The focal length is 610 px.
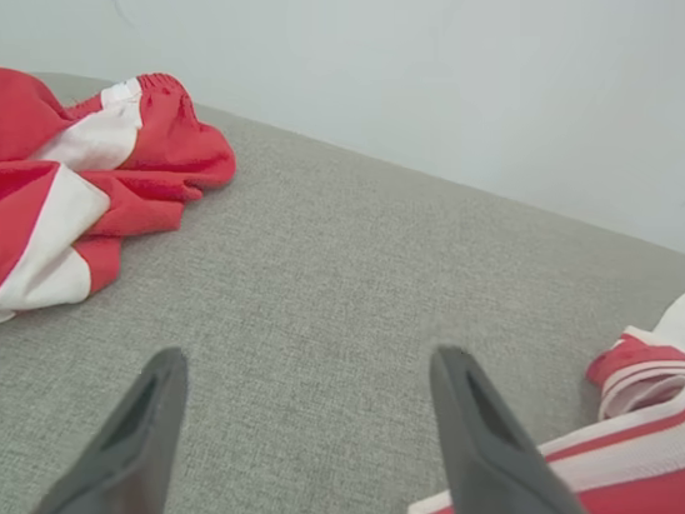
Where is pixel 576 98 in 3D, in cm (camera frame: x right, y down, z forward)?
(21.3, -14.2, 58.5)

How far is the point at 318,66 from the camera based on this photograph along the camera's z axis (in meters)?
0.603

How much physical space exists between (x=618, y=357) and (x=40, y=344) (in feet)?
0.743

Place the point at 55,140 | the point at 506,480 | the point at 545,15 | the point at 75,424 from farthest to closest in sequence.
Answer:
the point at 545,15 → the point at 55,140 → the point at 75,424 → the point at 506,480

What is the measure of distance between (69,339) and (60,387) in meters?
0.023

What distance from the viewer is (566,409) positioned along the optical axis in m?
0.244

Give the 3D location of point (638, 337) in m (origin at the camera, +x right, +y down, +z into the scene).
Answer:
(0.141, 0.039, 0.291)

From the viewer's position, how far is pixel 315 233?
1.040 feet

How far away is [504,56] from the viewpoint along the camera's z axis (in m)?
0.580

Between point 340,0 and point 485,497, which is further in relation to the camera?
point 340,0

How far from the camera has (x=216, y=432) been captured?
0.638ft

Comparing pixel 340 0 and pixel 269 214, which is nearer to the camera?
pixel 269 214

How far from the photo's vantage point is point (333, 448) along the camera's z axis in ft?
0.657

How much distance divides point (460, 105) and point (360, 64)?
10.2cm

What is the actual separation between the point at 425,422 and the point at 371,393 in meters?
0.023

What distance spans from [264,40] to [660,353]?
47.3 centimetres

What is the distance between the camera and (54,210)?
0.221 meters

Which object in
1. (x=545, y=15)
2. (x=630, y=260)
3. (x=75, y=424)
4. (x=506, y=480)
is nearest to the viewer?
(x=506, y=480)

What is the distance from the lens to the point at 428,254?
326 millimetres

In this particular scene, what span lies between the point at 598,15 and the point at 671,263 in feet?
0.817

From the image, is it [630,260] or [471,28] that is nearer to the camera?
[630,260]

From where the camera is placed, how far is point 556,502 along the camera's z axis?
0.073 meters

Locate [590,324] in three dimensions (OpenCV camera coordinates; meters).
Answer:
(0.124, 0.034, 0.305)
